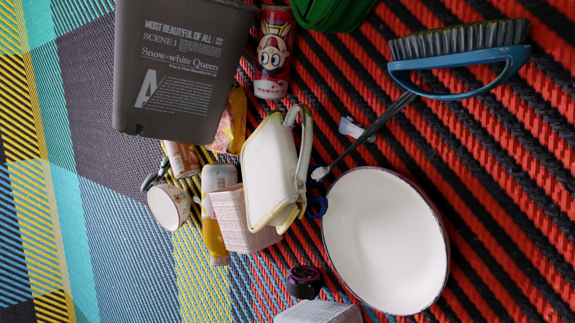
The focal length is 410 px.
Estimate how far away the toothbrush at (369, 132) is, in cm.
51.3
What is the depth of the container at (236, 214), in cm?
71.4
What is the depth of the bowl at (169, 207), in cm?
95.4
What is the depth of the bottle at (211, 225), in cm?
77.4
